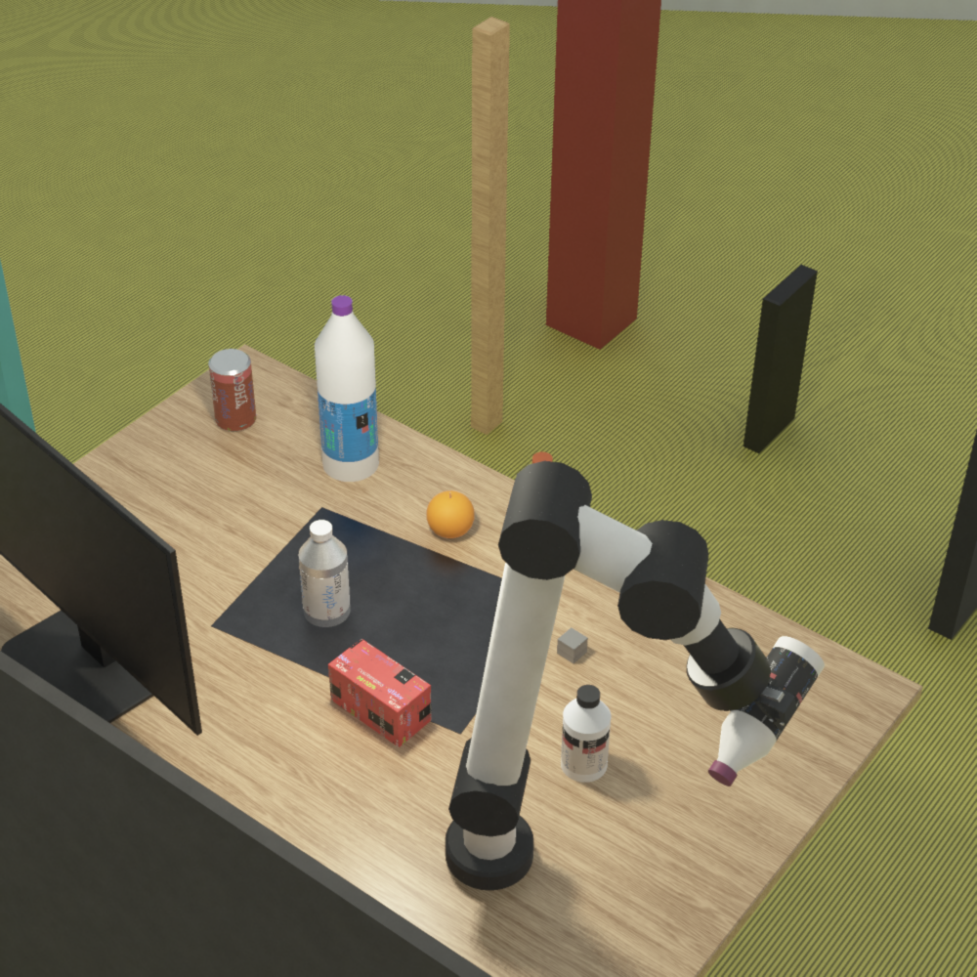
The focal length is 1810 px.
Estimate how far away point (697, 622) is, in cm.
184.2
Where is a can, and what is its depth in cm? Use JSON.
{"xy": [233, 390], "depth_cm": 283.7}
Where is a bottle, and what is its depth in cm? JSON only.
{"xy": [752, 723], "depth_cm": 198.6}
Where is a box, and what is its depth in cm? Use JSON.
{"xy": [380, 693], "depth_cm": 238.6}
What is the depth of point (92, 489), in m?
2.199
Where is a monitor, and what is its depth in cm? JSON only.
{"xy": [92, 586], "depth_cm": 235.6}
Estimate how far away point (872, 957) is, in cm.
313.6
